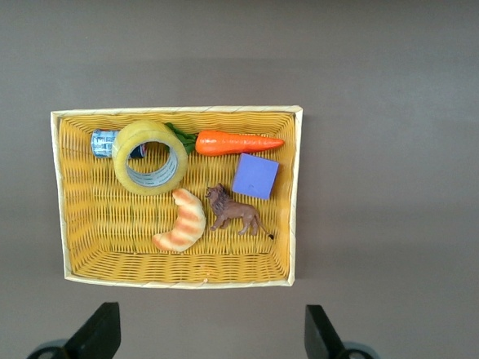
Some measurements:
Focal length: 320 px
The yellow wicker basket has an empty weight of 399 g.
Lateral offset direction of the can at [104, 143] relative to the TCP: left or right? Left.
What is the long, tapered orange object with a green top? It is a carrot, possibly a toy one.
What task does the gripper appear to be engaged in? It appears to be positioned to pick items from, or place them into, a basket.
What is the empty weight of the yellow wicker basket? 399 g
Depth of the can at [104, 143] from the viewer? 502 mm.
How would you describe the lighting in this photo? Dim, soft and fairly even
